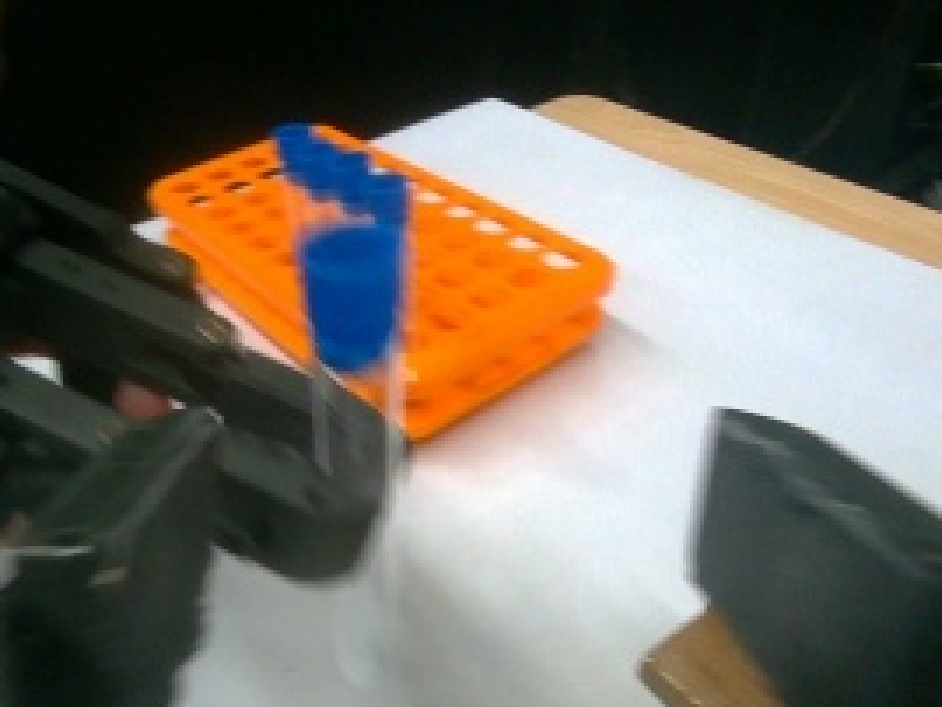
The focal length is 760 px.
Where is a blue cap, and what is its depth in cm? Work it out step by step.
Position in the image: (351, 253)
Edge pixels: (351, 225), (351, 372)
Span in the image = 372 − 225 = 147 px
True span ≈ 2.2 cm
Distance from the camera = focal length × true span ÷ span in the image = 760 × 2.2 ÷ 147 = 11.4 cm
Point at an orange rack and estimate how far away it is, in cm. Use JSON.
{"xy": [509, 288], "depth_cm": 32.4}
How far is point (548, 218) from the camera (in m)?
0.461
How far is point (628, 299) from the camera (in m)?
0.390
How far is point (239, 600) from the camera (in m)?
0.276
